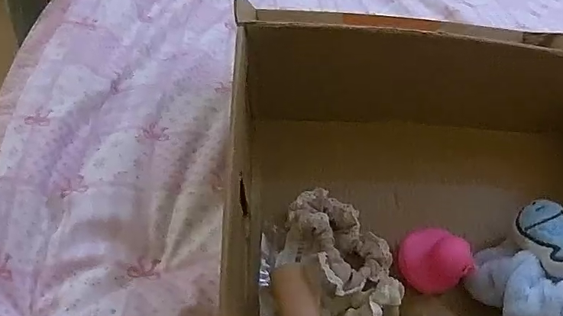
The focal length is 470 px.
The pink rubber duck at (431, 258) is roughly five centimetres across.
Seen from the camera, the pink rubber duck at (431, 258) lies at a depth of twenty-nine centimetres.
